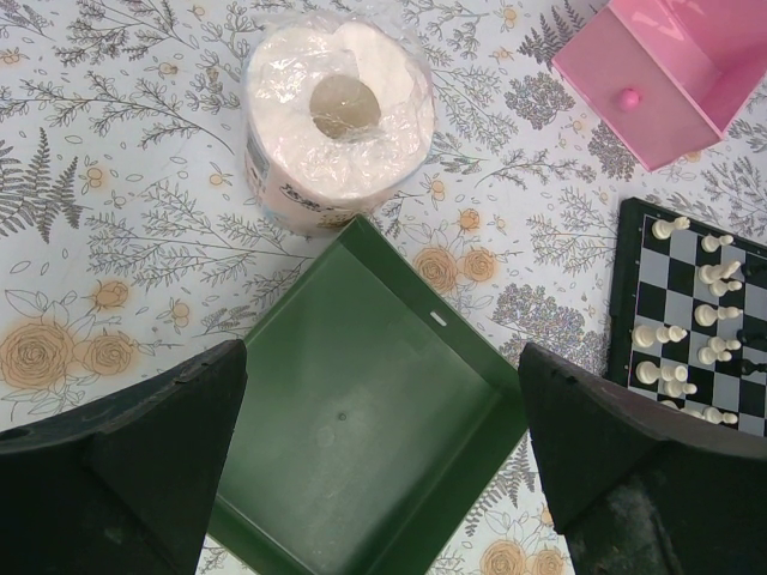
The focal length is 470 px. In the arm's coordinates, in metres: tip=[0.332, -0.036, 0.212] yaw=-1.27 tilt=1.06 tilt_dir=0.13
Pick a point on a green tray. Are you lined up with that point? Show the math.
Green tray: at (381, 416)
Where the gripper would land if lowered straight down: (301, 363)
Error right in the picture ≈ 0.061 m
Error up in the picture ≈ -0.038 m
Picture right, in the arm's axes = (cos(yaw), sin(yaw)) = (cos(-1.27), sin(-1.27)) = (0.296, -0.955)
Picture up, in the arm's axes = (-sin(yaw), cos(yaw)) = (0.955, 0.296)
Move = error right × picture right + error up × picture up = 0.061 × (0.296, -0.955) + (-0.038) × (0.955, 0.296) = (-0.018, -0.070) m
Goal = tip + move = (0.332, -0.036) + (-0.018, -0.070) = (0.314, -0.106) m
Length of the move = √((-0.018)² + (-0.070)²) = 0.072 m
Lined up (within 0.02 m)? 0.072 ≥ 0.02, so no
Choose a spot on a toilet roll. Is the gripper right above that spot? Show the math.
Toilet roll: at (339, 101)
Where the gripper would land if lowered straight down: (301, 363)
Error right in the picture ≈ 0.002 m
Error up in the picture ≈ 0.144 m
Picture right, in the arm's axes = (cos(yaw), sin(yaw)) = (cos(-1.27), sin(-1.27)) = (0.296, -0.955)
Picture up, in the arm's axes = (-sin(yaw), cos(yaw)) = (0.955, 0.296)
Move = error right × picture right + error up × picture up = 0.002 × (0.296, -0.955) + 0.144 × (0.955, 0.296) = (0.138, 0.041) m
Goal = tip + move = (0.332, -0.036) + (0.138, 0.041) = (0.470, 0.005) m
Length of the move = √(0.138² + 0.041²) = 0.144 m
Lined up (within 0.02 m)? 0.144 ≥ 0.02, so no
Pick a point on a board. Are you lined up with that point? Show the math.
Board: at (659, 290)
Where the gripper would land if lowered straight down: (301, 363)
Error right in the picture ≈ 0.317 m
Error up in the picture ≈ 0.070 m
Picture right, in the arm's axes = (cos(yaw), sin(yaw)) = (cos(-1.27), sin(-1.27)) = (0.296, -0.955)
Picture up, in the arm's axes = (-sin(yaw), cos(yaw)) = (0.955, 0.296)
Move = error right × picture right + error up × picture up = 0.317 × (0.296, -0.955) + 0.070 × (0.955, 0.296) = (0.161, -0.282) m
Goal = tip + move = (0.332, -0.036) + (0.161, -0.282) = (0.493, -0.318) m
Length of the move = √(0.161² + (-0.282)²) = 0.325 m
Lined up (within 0.02 m)? 0.325 ≥ 0.02, so no
